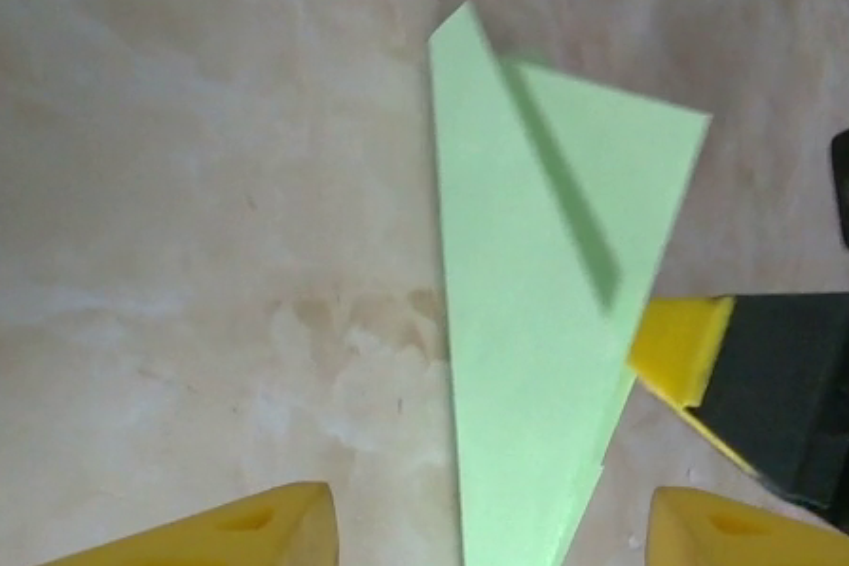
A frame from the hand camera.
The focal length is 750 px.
Looking at this frame, how far are the fingertips from the green paper at (563, 169)? In inches, please. Leave out the unit.
5.0
